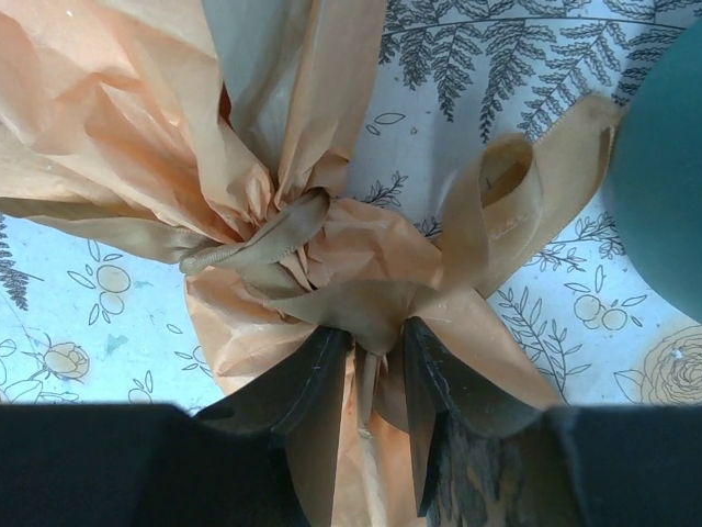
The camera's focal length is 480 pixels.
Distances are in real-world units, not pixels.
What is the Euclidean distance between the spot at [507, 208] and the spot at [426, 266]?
3.0 cm.
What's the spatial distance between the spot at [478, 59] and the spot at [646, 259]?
7.6 cm.
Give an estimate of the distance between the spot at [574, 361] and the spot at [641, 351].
2.3 cm.
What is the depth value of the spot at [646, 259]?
13.0 cm.
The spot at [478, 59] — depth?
13.9 cm.
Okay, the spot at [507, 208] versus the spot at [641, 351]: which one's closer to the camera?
The spot at [507, 208].
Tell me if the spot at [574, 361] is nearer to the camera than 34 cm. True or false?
True.
